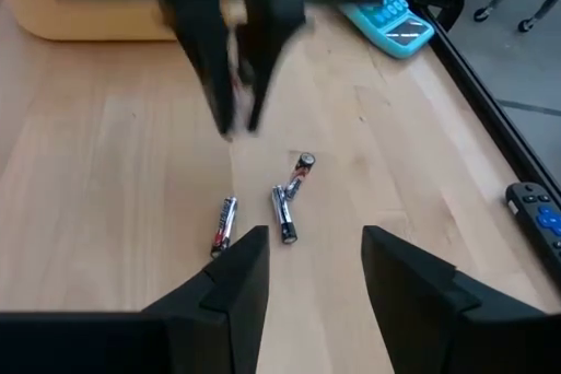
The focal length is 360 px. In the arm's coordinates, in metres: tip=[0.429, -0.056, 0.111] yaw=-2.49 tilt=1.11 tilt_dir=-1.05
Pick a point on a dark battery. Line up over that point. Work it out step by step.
Dark battery: pixel (306, 161)
Going straight down, the gripper lands at: (248, 350)
Offset right in the picture ~ 0.022 m
Offset up in the picture ~ 0.104 m
Picture right, in the arm's axes = (cos(yaw), sin(yaw)) = (cos(-2.49), sin(-2.49)) = (-0.795, -0.606)
Picture up, in the arm's axes = (-sin(yaw), cos(yaw)) = (0.606, -0.795)
Move = offset right * picture right + offset up * picture up = 0.022 * (-0.795, -0.606) + 0.104 * (0.606, -0.795) = (0.046, -0.096) m
Target = tip + move = (0.429, -0.056) + (0.046, -0.096) = (0.475, -0.152) m
Distance to move = sqrt(0.046**2 + (-0.096)**2) = 0.106 m
Lined up already (within 0.02 m)? 0.106 >= 0.02, so no
